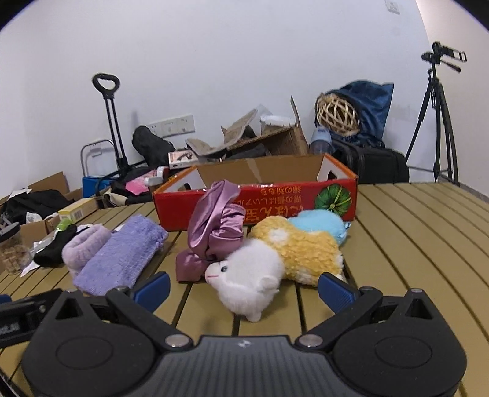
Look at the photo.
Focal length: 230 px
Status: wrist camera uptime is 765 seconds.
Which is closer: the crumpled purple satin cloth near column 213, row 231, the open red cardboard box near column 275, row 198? the crumpled purple satin cloth
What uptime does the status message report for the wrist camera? The reported wrist camera uptime is 765 seconds.
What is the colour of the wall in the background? White
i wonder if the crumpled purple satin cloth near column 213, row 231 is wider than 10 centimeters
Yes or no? no
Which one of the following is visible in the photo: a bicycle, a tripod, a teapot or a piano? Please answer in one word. Tripod
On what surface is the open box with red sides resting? On the wooden table
